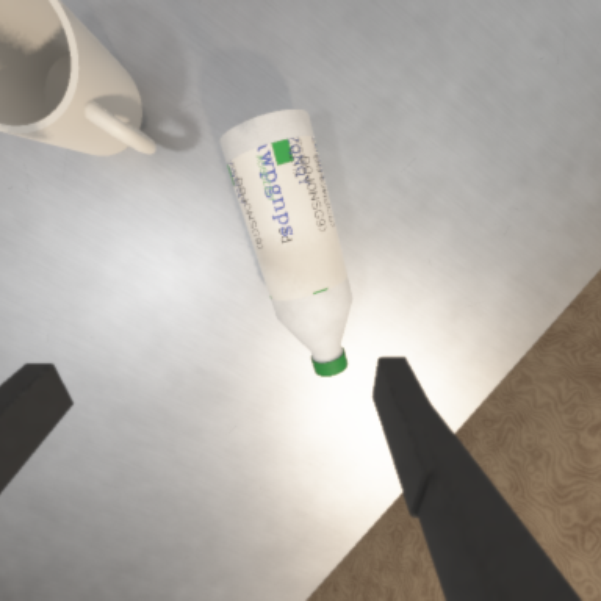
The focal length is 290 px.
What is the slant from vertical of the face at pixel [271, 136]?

86°

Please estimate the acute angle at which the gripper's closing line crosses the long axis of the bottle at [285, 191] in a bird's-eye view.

75°

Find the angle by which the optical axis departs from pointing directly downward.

17°

